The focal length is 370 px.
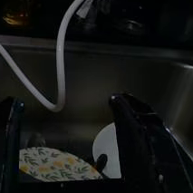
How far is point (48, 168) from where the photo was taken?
0.633 m

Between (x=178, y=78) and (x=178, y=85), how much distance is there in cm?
1.5

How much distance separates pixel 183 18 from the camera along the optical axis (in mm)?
814

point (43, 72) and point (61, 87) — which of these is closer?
point (61, 87)

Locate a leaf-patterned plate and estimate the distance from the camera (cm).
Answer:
(53, 164), 64.6 cm

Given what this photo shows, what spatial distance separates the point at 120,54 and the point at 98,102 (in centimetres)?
10.7

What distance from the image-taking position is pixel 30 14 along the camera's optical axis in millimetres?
670

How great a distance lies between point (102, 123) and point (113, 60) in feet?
0.457

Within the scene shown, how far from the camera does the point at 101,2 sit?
2.269 ft

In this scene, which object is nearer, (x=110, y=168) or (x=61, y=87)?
(x=61, y=87)

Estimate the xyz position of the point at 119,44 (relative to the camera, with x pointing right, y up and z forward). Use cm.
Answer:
(4.4, 10.3, 74.1)

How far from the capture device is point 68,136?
749 millimetres

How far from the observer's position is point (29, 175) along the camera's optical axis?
1.955 ft

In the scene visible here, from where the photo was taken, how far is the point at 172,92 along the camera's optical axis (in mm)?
792

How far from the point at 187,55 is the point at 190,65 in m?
0.032

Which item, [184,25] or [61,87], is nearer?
[61,87]

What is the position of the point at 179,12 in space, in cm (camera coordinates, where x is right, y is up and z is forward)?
(17.6, 18.3, 81.3)

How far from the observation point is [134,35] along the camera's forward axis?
785mm
